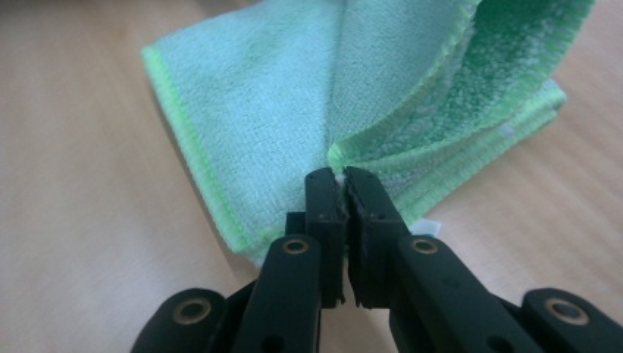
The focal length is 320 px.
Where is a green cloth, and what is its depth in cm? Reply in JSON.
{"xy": [294, 94], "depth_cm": 11.6}
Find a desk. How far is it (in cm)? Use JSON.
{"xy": [81, 205], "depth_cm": 13.0}
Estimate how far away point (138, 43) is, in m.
0.165
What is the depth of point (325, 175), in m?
0.092
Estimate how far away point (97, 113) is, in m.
0.148
